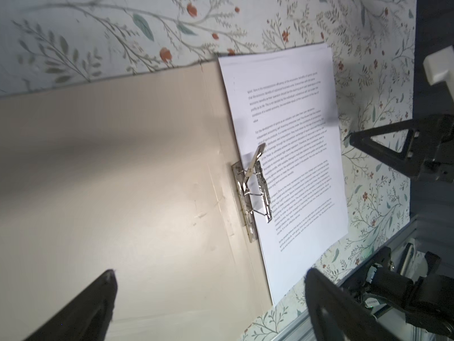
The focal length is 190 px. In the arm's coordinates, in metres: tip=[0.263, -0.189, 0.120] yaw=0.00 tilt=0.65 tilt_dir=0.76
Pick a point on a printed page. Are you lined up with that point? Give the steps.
Printed page: at (279, 85)
Going straight down, the gripper lands at: (156, 223)
Gap right in the image ≈ 0.160 m
Gap up in the image ≈ 0.149 m
Image right, in the arm's axes = (cos(yaw), sin(yaw)) = (cos(0.00), sin(0.00)) = (1.000, 0.000)
Image up, in the arm's axes = (-sin(yaw), cos(yaw)) = (0.000, 1.000)
Move = gap right × image right + gap up × image up = 0.160 × (1.000, 0.000) + 0.149 × (0.000, 1.000) = (0.160, 0.149) m
Goal = tip + move = (0.263, -0.189) + (0.160, 0.149) = (0.423, -0.040) m
Distance to move = √(0.160² + 0.149²) = 0.219 m
Lined up (within 0.02 m)? 0.219 ≥ 0.02, so no
